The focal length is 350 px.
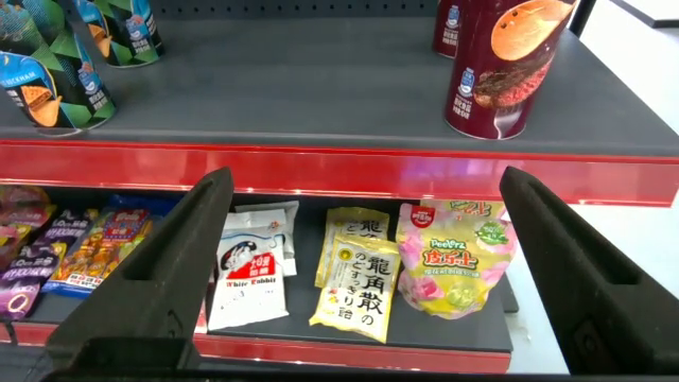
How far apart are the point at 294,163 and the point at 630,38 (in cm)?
298.7

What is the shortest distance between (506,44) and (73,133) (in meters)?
0.338

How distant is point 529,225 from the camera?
0.363 feet

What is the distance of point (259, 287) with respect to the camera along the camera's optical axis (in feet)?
2.040

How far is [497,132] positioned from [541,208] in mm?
180

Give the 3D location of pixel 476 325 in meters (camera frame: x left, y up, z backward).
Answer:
(-0.230, -0.225, -0.600)

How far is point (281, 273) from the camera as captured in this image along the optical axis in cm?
63.4

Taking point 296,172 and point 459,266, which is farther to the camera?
point 459,266

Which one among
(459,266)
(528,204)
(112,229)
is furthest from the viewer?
(112,229)

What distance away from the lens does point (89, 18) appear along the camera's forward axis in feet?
1.175

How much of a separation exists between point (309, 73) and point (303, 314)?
1.371 feet

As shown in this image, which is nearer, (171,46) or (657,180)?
(657,180)

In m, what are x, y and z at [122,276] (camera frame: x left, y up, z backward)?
(0.050, -0.019, -0.079)

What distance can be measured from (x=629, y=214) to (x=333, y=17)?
1.517 metres

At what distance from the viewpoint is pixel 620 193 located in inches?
10.76

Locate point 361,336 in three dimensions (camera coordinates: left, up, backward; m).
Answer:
(-0.032, -0.238, -0.583)

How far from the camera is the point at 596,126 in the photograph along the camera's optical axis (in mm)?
280

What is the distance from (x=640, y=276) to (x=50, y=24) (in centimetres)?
35.1

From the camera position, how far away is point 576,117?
0.951 ft

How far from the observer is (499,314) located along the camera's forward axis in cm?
61.5

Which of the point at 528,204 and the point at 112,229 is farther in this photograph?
the point at 112,229

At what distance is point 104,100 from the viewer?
0.301 metres

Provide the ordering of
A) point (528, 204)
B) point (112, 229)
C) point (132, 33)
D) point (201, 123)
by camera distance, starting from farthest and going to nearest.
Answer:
point (112, 229) > point (132, 33) > point (201, 123) > point (528, 204)
